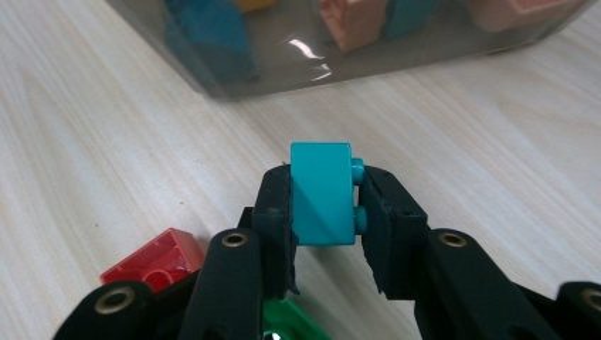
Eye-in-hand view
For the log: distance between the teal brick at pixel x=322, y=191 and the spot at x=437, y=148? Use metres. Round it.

0.07 metres.

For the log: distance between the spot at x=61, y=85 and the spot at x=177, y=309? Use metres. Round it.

0.17 metres.

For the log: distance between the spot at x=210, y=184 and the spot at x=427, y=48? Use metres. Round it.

0.12 metres.

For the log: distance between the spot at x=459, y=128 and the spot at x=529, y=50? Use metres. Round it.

0.06 metres.

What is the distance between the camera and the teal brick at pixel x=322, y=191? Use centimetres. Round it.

10 centimetres.

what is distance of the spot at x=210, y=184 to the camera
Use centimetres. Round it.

15 centimetres.

